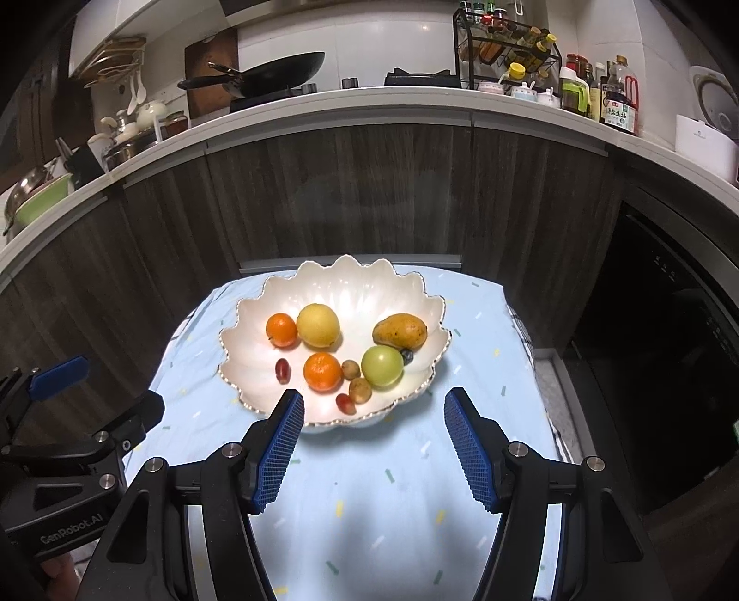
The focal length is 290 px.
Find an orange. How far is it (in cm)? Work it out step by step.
Position in the image: (322, 370)
Opposite edges: (313, 353), (331, 389)
Size in pixels = √((331 - 313)² + (389 - 353)²) = 40 px
True size ≈ 4.7 cm
Depth = focal length · true size / size in pixels = 290 · 4.7 / 40 = 34.1 cm
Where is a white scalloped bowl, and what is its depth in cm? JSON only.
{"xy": [363, 295], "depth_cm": 43.5}
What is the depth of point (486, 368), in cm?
34.2
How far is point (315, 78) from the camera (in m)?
0.774
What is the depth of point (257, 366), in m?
0.349
